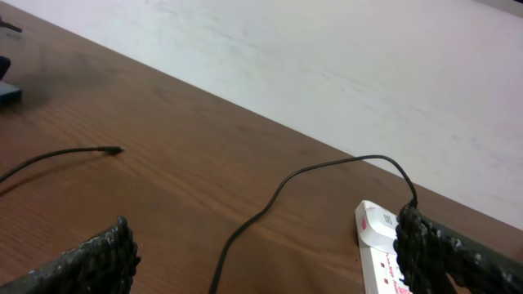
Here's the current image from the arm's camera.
1. The strip at pixel (377,244): how far in front of the fingers, along the direction the hand points?
Approx. 0.176 meters.
2. Lining up with the strip at pixel (377,244) — what's the left/right and up/down move for the gripper?
I'd say 0.146 meters to the right and 0.176 meters down.
